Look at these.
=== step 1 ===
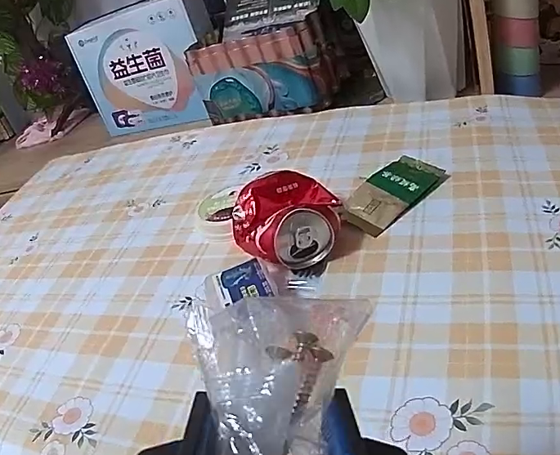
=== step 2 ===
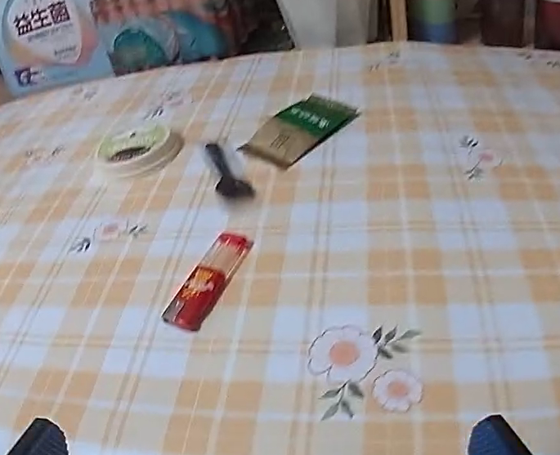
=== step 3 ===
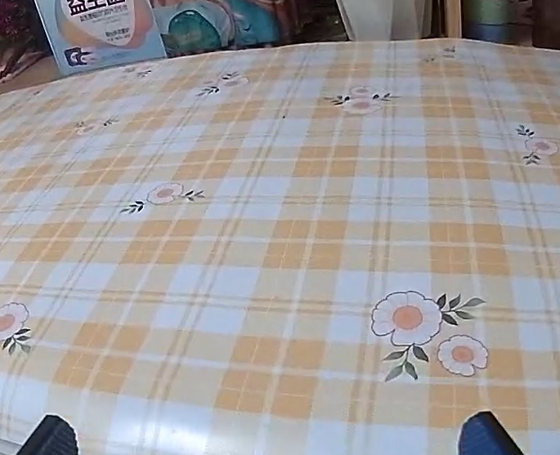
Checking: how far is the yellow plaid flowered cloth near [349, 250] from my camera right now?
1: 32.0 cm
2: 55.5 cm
1
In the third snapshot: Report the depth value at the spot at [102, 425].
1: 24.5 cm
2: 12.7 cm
1
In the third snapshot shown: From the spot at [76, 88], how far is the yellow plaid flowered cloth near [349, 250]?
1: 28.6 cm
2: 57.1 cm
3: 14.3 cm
2
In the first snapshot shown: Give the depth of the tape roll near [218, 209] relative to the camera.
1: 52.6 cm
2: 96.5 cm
1
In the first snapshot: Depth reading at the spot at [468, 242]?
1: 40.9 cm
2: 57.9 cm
1
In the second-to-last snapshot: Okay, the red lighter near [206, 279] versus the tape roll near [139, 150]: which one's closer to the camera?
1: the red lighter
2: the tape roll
1
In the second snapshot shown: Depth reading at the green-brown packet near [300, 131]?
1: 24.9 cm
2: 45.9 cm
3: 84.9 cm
2
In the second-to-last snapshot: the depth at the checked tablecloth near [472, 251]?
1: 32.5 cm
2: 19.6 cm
1
